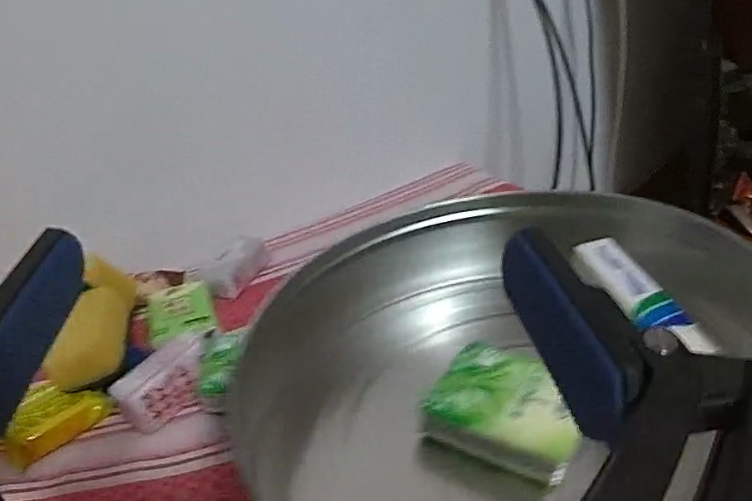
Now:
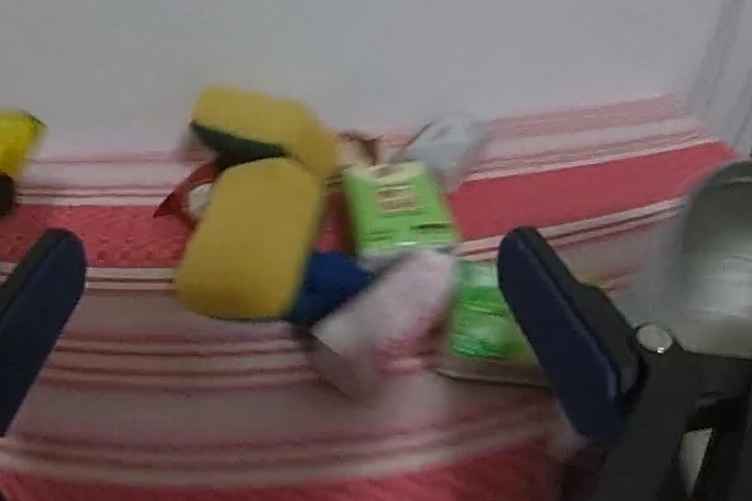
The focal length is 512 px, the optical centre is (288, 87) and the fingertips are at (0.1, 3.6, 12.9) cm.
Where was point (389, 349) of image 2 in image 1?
[157, 396]
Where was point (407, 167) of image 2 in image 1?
[190, 285]
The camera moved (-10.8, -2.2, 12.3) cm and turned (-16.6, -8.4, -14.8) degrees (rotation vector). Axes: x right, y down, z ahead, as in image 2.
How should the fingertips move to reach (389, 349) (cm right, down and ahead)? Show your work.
Match in image 1: (157, 396)
Lens distortion: too large to triangulate
Depth by eye ≈ 17.8 cm
Right of the camera ≈ 3.9 cm
Down from the camera ≈ 10.2 cm
Offset = (right, down, depth) − fingertips = (3.9, 10.2, 17.8) − (0.1, 3.6, 12.9) = (3.8, 6.6, 4.9) cm
Between the fingers? no
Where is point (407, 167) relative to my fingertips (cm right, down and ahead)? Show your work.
Match in image 1: (190, 285)
Lens distortion: too large to triangulate
Depth by eye ≈ 27.4 cm
Right of the camera ≈ 6.5 cm
Down from the camera ≈ 4.4 cm
Offset = (right, down, depth) − fingertips = (6.5, 4.4, 27.4) − (0.1, 3.6, 12.9) = (6.4, 0.8, 14.5) cm
Between the fingers? no
